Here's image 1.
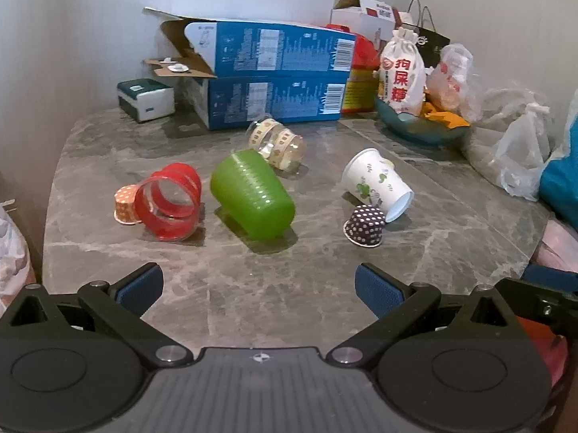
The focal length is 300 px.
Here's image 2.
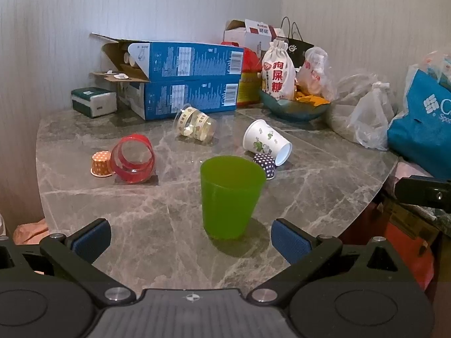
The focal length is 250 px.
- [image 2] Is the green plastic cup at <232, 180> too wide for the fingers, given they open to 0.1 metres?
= no
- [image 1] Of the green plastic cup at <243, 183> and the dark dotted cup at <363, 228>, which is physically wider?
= green plastic cup
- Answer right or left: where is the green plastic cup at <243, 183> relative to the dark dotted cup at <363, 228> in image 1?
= left
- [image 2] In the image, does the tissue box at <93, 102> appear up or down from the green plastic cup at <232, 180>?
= up
